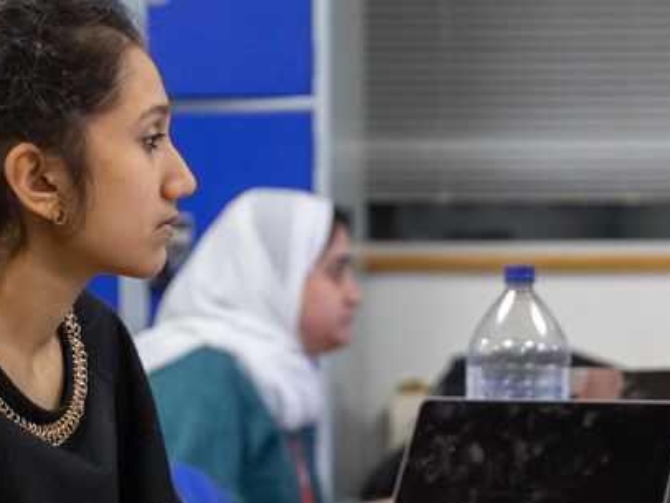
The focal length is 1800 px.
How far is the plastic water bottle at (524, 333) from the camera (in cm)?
215.2
